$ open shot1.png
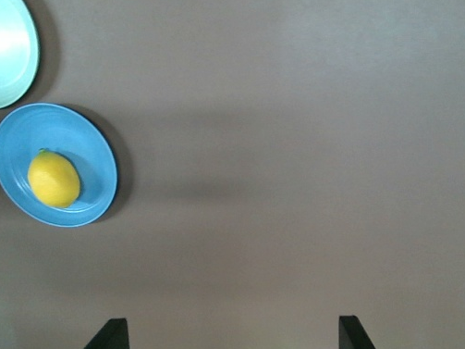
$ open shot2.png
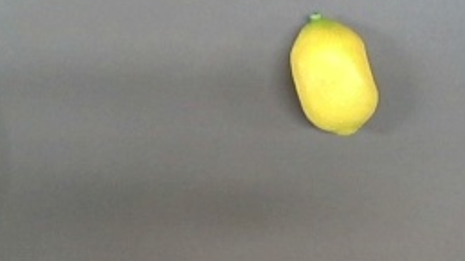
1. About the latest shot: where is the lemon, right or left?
right
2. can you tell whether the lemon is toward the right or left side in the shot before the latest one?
left
